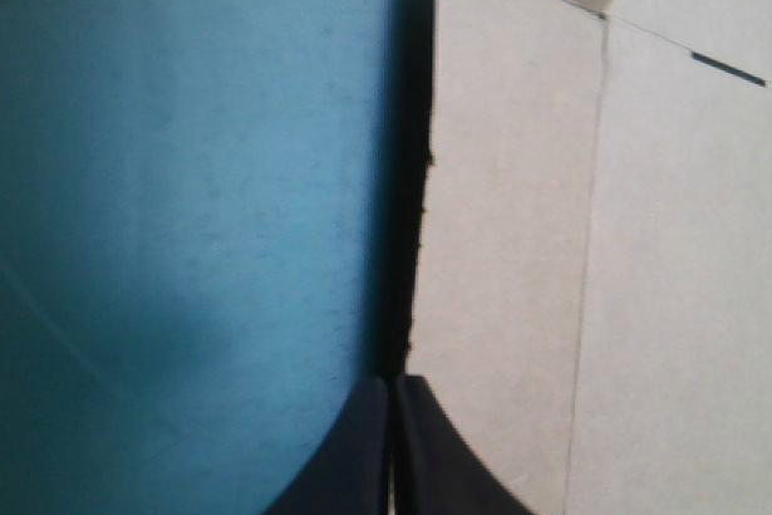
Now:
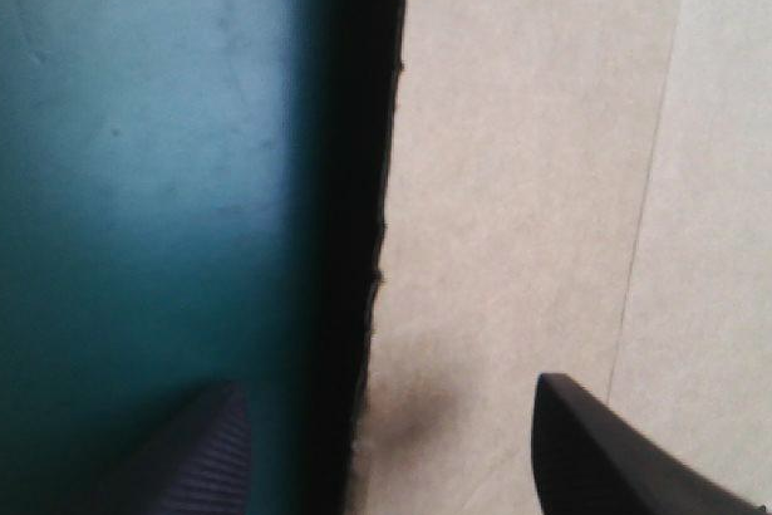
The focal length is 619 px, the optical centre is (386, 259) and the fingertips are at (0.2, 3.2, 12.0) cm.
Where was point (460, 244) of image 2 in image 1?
[456, 335]
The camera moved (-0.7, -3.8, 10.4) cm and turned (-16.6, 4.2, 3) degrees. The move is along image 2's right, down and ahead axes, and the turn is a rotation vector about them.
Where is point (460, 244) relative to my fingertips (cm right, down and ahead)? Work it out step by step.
Match in image 1: (456, 335)
Lens distortion: small
Corrected for the turn = (456, 335) rotated by (16.6, -4.2, -3) degrees = (410, 152)
Disparity in y = 152 - 244 = -92 px
Pixels from centre = 152 - 259 = -107 px
Depth = (focal length * move down - pixels from centre * move ahead) / disparity = (619 * (-3.8) - (-107) * 10.4) / (-92) = (-2352.2 - (-1112.8)) / (-92) = -1239.4 / (-92) = 13.5 cm
Right of the camera = (x - centre x) * depth / focal length = (460 - 386) * 13.5 / 619 = 1.6 cm
Down from the camera = (y - centre y) * depth / focal length = (244 - 259) * 13.5 / 619 = -0.3 cm
Offset = (right, down, depth) - fingertips = (1.6, -0.3, 13.5) - (0.2, 3.2, 12.0) = (1.4, -3.5, 1.5) cm
Is that point where the fingertips would close? no
